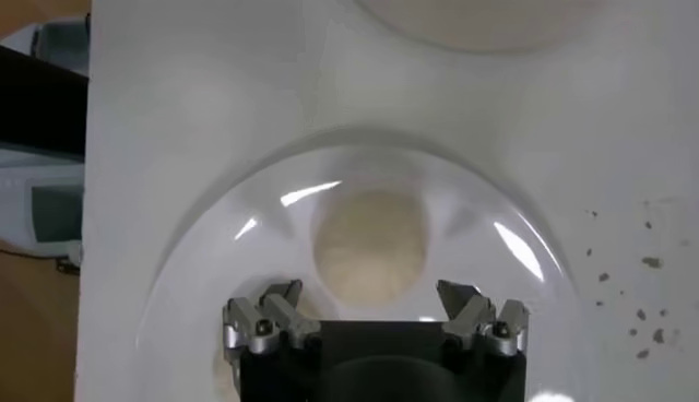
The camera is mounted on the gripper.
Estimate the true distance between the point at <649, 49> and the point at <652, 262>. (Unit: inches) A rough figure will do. Approx. 7 in.
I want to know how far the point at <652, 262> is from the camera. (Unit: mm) Approx. 282 mm.
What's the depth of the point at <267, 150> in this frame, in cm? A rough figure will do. Approx. 28 cm.
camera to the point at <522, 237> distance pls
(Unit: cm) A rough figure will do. Approx. 26 cm.
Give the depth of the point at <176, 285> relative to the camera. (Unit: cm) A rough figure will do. Approx. 26 cm.
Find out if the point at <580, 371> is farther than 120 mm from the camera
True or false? True.
